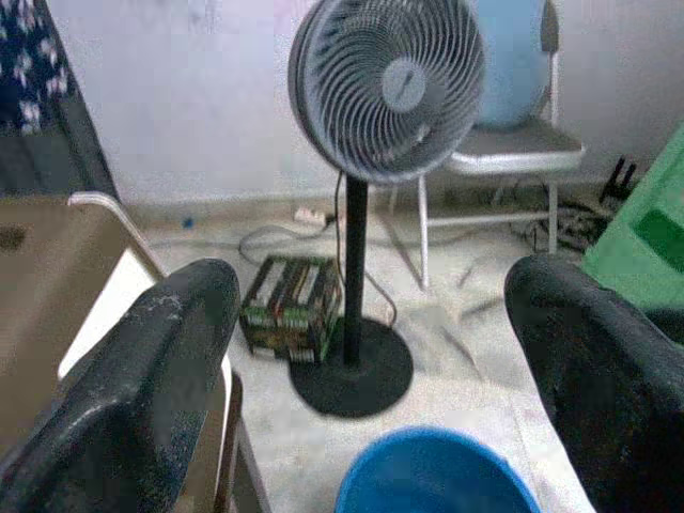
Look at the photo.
**Question:** Estimate the camera's range to the point at 20,60. Report lengths in cm. Roughly is fine. Don't use digits.
**Answer:** eighty-one centimetres

**Question:** In three-dimensional space, how far apart are the point at 61,353 and the point at 571,445, in cm? Roughly is fine. Don't use digits.
**Answer:** twenty-three centimetres

**Question:** The point at 61,353 and the point at 299,321: which of them is farther from the lens?
**Answer:** the point at 299,321

**Question:** what's the gap in depth from the point at 571,445 to the point at 76,348
Report lengths in cm. Roughly is fine. Don't use digits.
**Answer:** fifteen centimetres

**Question:** I'd like the distance from the camera to the point at 241,460. Report lengths in cm. Roughly is fine. Don't use digits.
**Answer:** fifty-seven centimetres

**Question:** What depth does the camera see the point at 432,130 at, in cm? Roughly is fine. Don't use digits.
**Answer:** sixty centimetres

